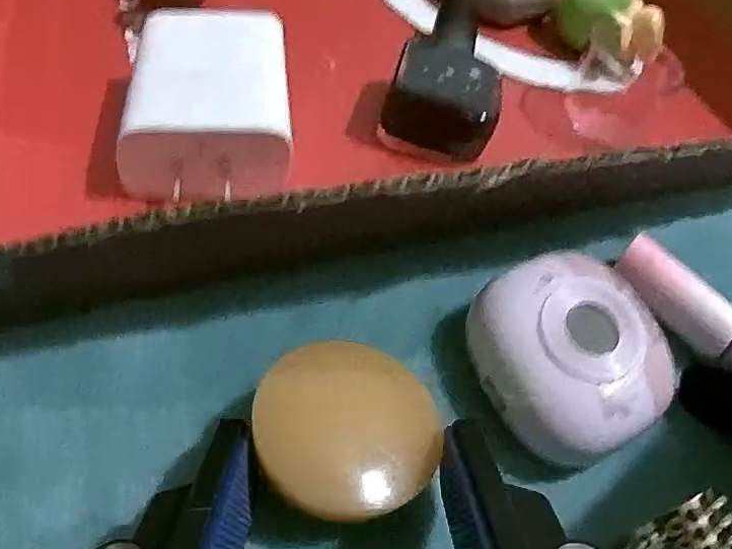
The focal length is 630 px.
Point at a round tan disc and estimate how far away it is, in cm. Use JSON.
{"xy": [345, 428], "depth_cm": 11.5}
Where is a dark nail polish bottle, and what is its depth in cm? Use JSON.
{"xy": [443, 91], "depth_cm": 17.7}
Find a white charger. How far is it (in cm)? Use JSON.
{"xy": [205, 101], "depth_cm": 15.3}
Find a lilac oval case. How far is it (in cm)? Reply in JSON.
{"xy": [574, 372], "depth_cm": 12.7}
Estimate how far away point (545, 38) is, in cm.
25.4
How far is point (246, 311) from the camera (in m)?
0.149
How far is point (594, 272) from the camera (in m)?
0.144
